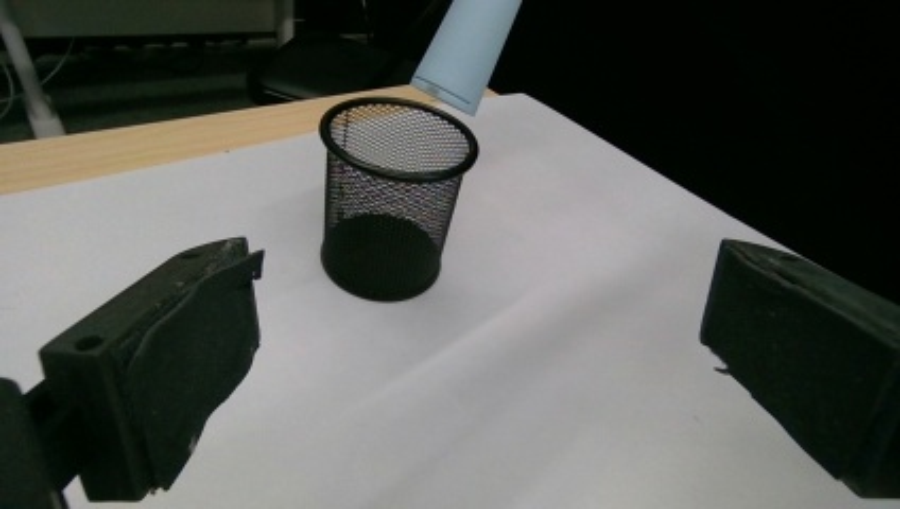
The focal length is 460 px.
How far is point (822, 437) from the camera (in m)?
0.069
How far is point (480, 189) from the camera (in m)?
0.421
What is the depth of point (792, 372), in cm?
7.4
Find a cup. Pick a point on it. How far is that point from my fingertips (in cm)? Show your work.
Where the fingertips would meet: at (491, 263), depth ≈ 11.2 cm
Cup: at (402, 147), depth ≈ 31.2 cm
Ahead = object depth - fingertip depth = 31.2 - 11.2 = 20.0 cm
Right of the fingertips ≈ -4.2 cm
Down from the fingertips ≈ -7.5 cm
Straight-line distance = √(ahead² + right² + down²) = √(20.0² + (-4.2)² + (-7.5)²) = 21.8 cm
